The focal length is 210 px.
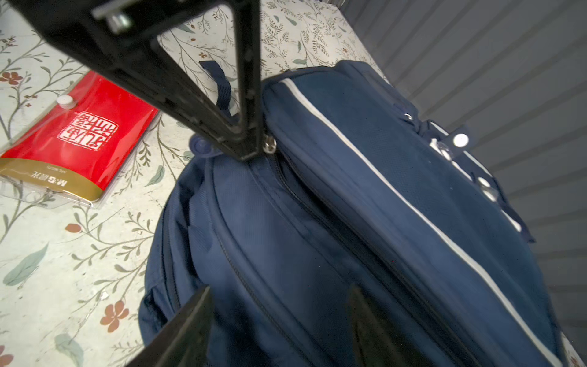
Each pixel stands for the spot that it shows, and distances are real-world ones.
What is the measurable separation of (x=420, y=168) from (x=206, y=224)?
6.32 inches

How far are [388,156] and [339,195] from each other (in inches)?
2.65

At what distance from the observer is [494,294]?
0.11m

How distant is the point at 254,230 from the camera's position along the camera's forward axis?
112 mm

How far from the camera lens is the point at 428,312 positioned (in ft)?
0.33

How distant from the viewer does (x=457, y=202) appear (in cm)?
15.9

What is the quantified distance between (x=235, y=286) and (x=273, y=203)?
0.05 metres

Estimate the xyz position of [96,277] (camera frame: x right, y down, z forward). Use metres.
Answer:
(-0.154, 0.074, 0.168)

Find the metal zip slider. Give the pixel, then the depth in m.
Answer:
[269,146], 0.110 m

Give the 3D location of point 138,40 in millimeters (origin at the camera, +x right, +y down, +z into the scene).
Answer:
(-44, -39, 62)

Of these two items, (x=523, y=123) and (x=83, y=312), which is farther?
(x=523, y=123)

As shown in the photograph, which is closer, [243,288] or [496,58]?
[243,288]

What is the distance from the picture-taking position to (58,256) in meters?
0.16

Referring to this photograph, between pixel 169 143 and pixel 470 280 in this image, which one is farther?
pixel 169 143

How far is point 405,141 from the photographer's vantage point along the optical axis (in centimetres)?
17.6

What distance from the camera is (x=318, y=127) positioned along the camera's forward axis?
12.6 cm

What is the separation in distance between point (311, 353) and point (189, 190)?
11.9cm

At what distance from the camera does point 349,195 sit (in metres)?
0.10
